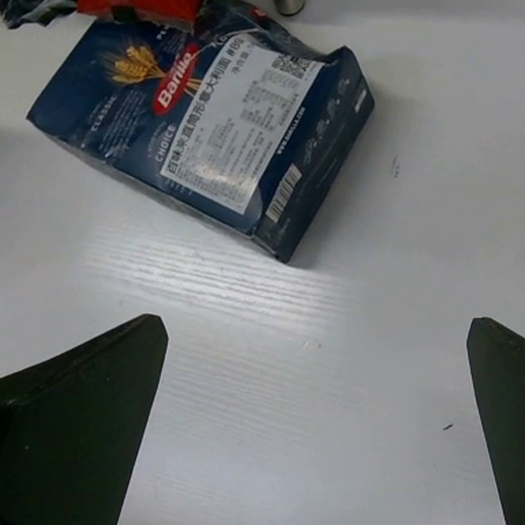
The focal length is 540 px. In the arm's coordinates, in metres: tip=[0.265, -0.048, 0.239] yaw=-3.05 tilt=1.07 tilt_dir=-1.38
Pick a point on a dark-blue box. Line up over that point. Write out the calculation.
Dark-blue box: at (233, 120)
Where the gripper would land: (384, 348)
Gap right in the image ≈ -0.083 m
Gap up in the image ≈ 0.135 m
Image right, in the arm's axes = (cos(yaw), sin(yaw)) = (cos(-3.05), sin(-3.05)) = (-0.996, -0.091)
Image up, in the arm's axes = (-sin(yaw), cos(yaw)) = (0.091, -0.996)
Move = gap right × image right + gap up × image up = -0.083 × (-0.996, -0.091) + 0.135 × (0.091, -0.996) = (0.095, -0.127) m
Goal = tip + move = (0.265, -0.048) + (0.095, -0.127) = (0.360, -0.175) m
Distance to move = √(0.095² + (-0.127)²) = 0.159 m
Lined up before the move (within 0.02 m)? 0.159 ≥ 0.02, so no
